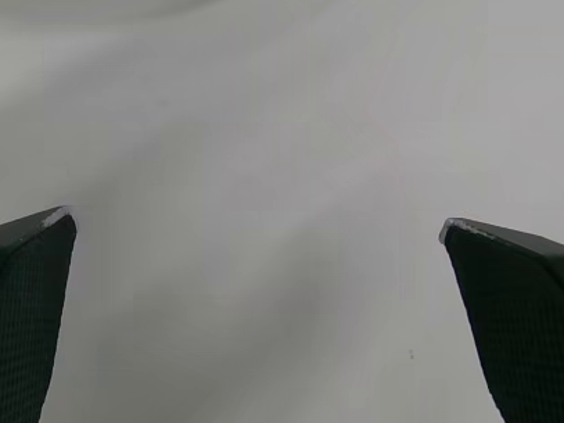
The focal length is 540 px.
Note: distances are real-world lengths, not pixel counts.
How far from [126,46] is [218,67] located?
0.089 feet

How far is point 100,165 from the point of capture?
14.0cm

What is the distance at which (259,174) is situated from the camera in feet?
0.512

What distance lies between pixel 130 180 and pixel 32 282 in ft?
0.224

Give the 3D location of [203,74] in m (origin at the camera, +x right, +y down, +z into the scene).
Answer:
(-0.023, -0.040, 0.155)

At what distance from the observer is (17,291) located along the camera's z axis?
0.229ft

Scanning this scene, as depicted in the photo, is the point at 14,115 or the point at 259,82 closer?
the point at 14,115

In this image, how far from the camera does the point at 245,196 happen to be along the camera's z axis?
0.153 metres

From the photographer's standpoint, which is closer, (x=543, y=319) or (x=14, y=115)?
(x=543, y=319)

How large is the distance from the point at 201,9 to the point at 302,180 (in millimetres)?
60

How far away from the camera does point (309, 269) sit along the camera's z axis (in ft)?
0.501

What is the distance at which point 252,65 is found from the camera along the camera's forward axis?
0.161 m

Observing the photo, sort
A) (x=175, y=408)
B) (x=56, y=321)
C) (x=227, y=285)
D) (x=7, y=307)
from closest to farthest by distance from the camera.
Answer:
(x=7, y=307) < (x=56, y=321) < (x=175, y=408) < (x=227, y=285)

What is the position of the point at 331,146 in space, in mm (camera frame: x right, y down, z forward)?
(15, -20, 165)

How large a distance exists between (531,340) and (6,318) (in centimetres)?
7.2

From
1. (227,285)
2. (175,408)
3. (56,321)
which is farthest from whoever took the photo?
(227,285)

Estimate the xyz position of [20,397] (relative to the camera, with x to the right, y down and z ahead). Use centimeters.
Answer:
(-3.5, 2.5, 7.0)

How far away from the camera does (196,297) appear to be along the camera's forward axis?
14.0 centimetres

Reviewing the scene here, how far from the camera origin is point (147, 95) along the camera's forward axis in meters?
0.148

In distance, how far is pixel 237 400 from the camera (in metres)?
0.135

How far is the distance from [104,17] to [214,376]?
0.336ft
